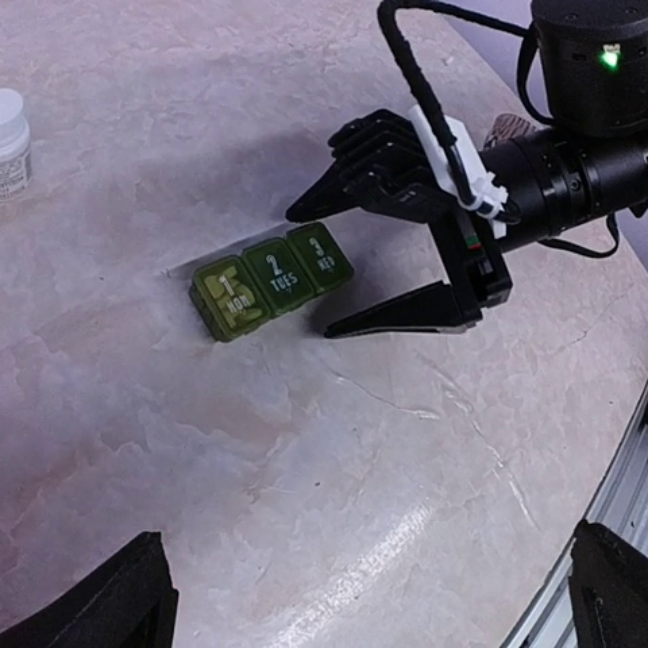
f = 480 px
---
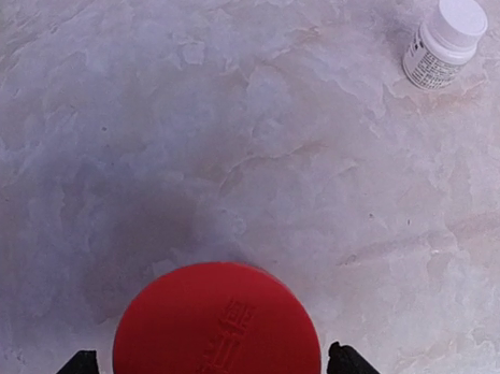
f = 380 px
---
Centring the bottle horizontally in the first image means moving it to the right.
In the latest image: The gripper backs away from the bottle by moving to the left.
